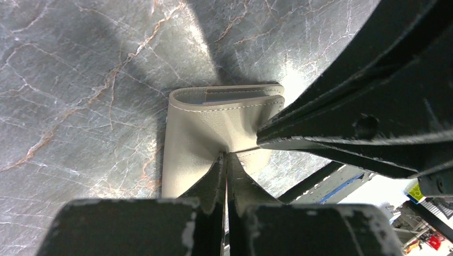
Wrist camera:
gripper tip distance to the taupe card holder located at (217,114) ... 1.4 in.
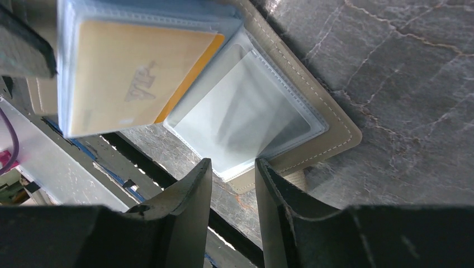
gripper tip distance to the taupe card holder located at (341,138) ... 2.5 in.
